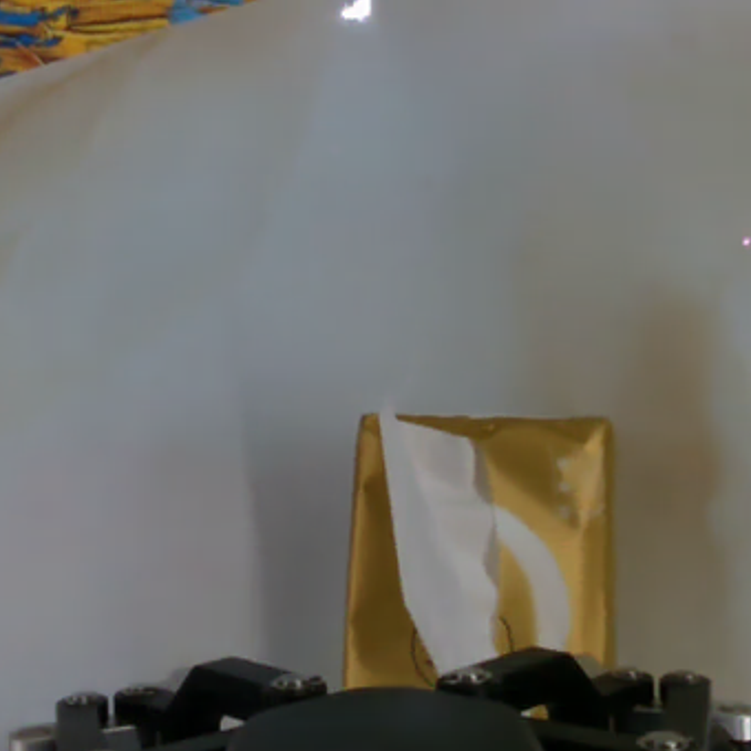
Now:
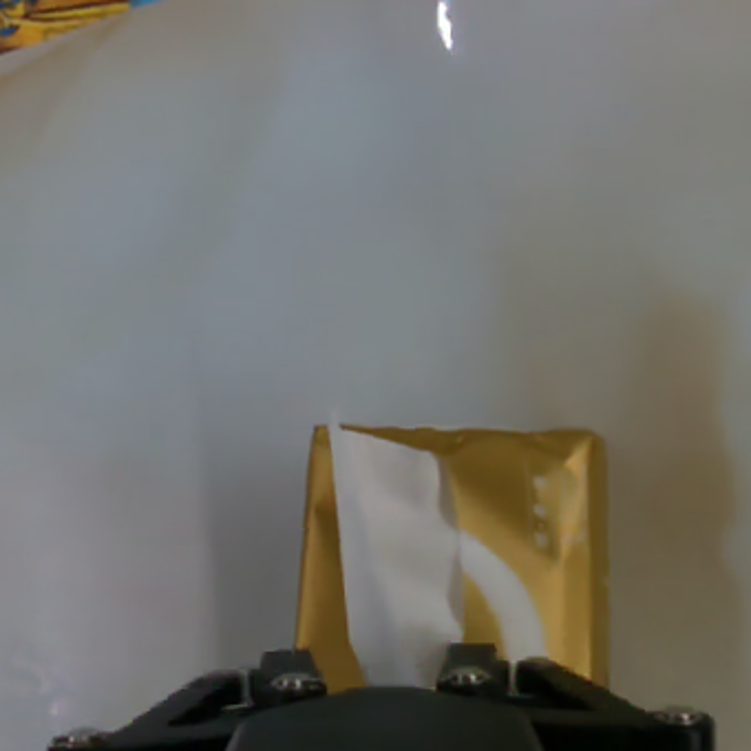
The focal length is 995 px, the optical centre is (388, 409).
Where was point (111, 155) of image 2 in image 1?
[153, 162]
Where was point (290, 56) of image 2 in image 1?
[321, 73]
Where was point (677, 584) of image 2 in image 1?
[673, 550]
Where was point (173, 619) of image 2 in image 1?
[221, 586]
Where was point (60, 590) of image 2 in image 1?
[115, 561]
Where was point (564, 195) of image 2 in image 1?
[573, 206]
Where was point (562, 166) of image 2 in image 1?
[571, 180]
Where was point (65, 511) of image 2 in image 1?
[117, 489]
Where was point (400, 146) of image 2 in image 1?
[424, 159]
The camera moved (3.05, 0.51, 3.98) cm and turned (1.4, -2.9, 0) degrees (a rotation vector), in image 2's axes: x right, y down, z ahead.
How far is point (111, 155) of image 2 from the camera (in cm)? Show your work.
In image 1: (153, 162)
Lens distortion: small
Without the rotation = (153, 162) rotated by (-1.4, 2.9, 0) degrees = (207, 190)
Shift in x = 207 - 111 = 96 px
Pixels from centre = 207 - 388 = -181 px
Depth = (focal length * move right - pixels from centre * move ahead) / shift = (995 * 3.05 - (-181) * 3.98) / 96 = (3034.75 - (-720.38)) / 96 = 3755.13 / 96 = 39.1 cm
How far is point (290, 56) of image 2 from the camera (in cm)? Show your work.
In image 1: (321, 73)
Lens distortion: small
Without the rotation = (321, 73) rotated by (-1.4, 2.9, 0) degrees = (372, 101)
Shift in x = 372 - 290 = 82 px
Pixels from centre = 372 - 388 = -16 px
Depth = (focal length * move right - pixels from centre * move ahead) / shift = (995 * 3.05 - (-16) * 3.98) / 82 = (3034.75 - (-63.68)) / 82 = 3098.43 / 82 = 37.8 cm
